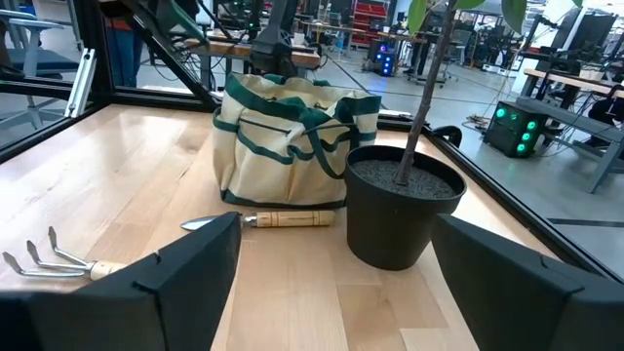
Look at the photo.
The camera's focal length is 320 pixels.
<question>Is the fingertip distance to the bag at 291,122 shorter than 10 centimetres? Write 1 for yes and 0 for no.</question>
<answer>0</answer>
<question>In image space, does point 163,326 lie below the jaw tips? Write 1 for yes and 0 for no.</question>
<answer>1</answer>
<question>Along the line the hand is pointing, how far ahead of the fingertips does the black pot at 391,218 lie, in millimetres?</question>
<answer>157 millimetres</answer>
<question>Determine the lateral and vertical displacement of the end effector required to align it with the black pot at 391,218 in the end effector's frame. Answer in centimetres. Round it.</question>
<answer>right 6 centimetres; down 8 centimetres</answer>
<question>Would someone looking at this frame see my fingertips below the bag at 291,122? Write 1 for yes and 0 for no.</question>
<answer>1</answer>
